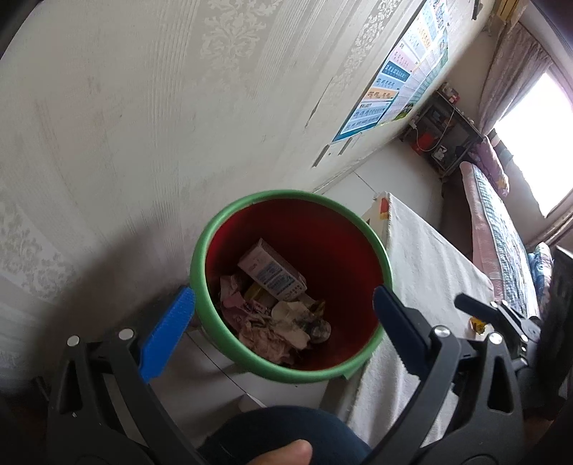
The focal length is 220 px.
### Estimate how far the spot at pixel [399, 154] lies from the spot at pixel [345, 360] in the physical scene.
It's about 78.0 inches.

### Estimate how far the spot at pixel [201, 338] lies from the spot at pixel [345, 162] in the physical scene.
It's about 35.8 inches.

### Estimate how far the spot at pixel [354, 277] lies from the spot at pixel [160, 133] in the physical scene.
It's about 12.6 inches.

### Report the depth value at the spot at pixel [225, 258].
The depth is 12.7 inches.

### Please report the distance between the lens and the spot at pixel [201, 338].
The spot at pixel [201, 338] sits about 21.7 inches away.

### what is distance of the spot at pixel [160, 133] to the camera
Roughly 6.8 inches.

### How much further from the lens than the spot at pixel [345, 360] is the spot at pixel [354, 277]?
The spot at pixel [354, 277] is 4.3 inches farther back.

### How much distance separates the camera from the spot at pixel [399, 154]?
It's roughly 68.6 inches from the lens.

